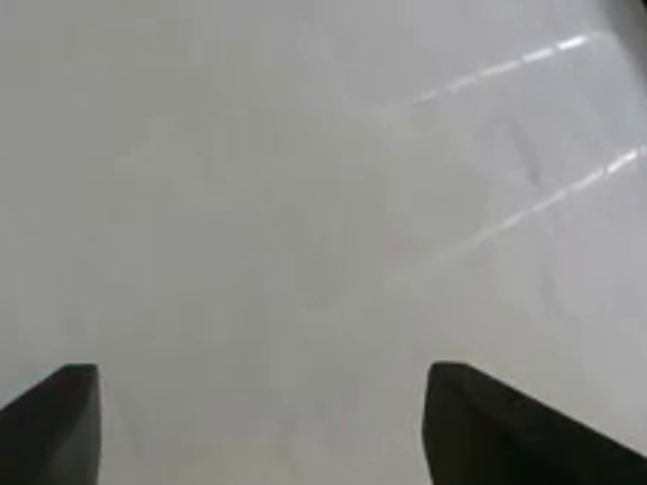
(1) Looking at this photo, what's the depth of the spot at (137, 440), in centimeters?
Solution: 26.0 centimeters.
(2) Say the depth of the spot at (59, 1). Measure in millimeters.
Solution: Depth: 275 millimeters.
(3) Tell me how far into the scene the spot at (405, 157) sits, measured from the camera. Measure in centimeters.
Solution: Estimated at 30.2 centimeters.
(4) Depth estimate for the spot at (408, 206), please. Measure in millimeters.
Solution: That's 299 millimeters.
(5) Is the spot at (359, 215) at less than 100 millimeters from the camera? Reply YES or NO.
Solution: NO
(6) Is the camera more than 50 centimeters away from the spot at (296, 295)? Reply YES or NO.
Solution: NO
